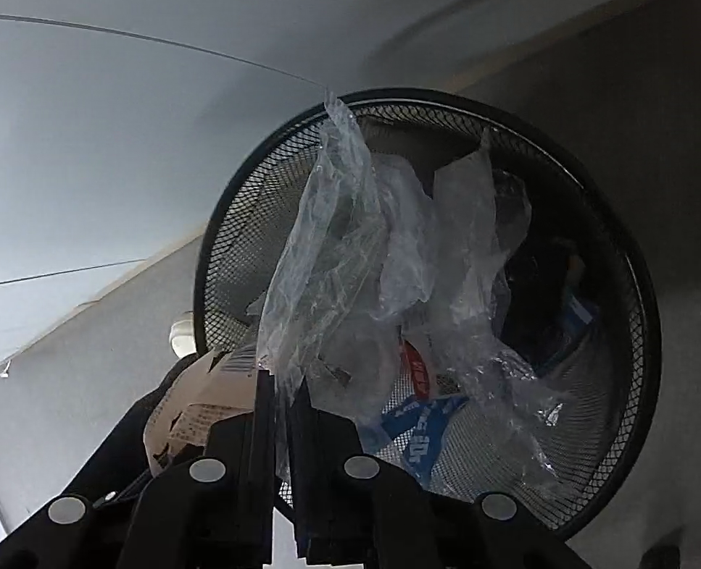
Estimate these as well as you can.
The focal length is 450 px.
Operator: How much distance separates the camera from point (83, 404)?
Robot: 39.9 inches
Operator: The blue-white packet near (417, 424) further away than point (262, 1)?
Robot: Yes
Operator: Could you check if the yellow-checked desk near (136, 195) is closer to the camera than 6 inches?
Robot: Not in frame
